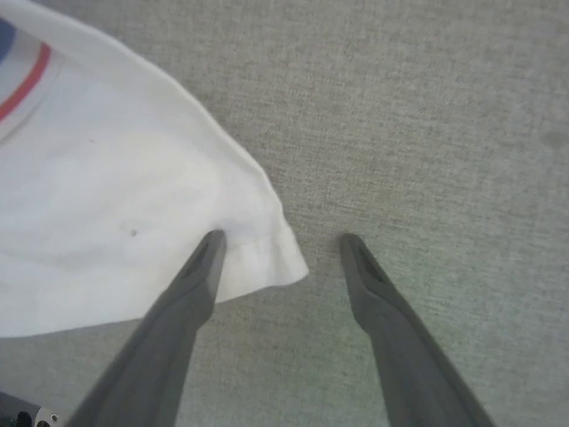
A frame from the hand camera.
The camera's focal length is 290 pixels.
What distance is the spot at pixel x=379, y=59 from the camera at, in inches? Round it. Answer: 4 inches
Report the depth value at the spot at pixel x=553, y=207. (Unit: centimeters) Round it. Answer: 9 centimeters
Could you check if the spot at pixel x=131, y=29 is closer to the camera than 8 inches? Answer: yes
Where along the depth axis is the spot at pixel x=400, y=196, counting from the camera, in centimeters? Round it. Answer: 9 centimeters
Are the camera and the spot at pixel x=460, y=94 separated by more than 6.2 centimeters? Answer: yes
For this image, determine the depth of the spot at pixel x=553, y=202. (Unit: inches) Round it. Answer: 4 inches
